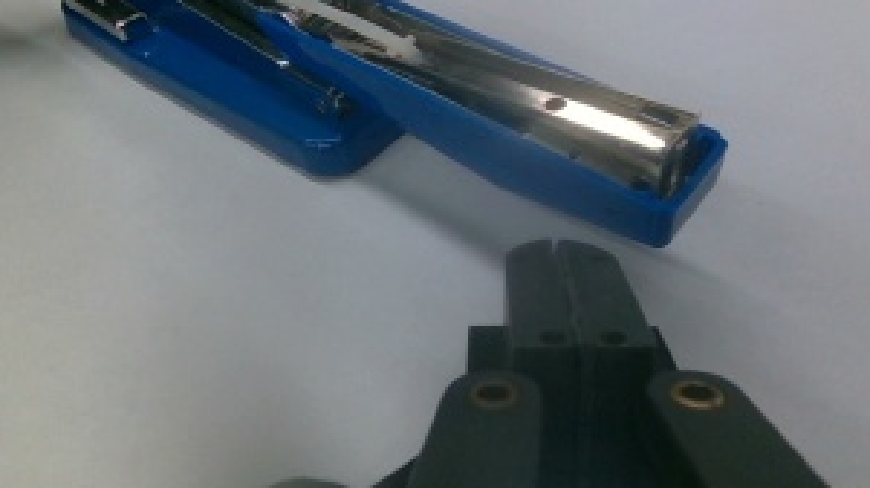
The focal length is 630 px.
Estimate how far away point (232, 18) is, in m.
0.17
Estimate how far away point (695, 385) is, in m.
0.07
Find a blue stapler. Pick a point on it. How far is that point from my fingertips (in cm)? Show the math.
Where the fingertips would meet: at (548, 289), depth ≈ 11.2 cm
Blue stapler: at (319, 64), depth ≈ 15.3 cm
Ahead = object depth - fingertip depth = 15.3 - 11.2 = 4.1 cm
Right of the fingertips ≈ -5.3 cm
Down from the fingertips ≈ -5.3 cm
Straight-line distance = √(ahead² + right² + down²) = √(4.1² + (-5.3)² + (-5.3)²) = 8.5 cm
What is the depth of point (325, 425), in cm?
12.4
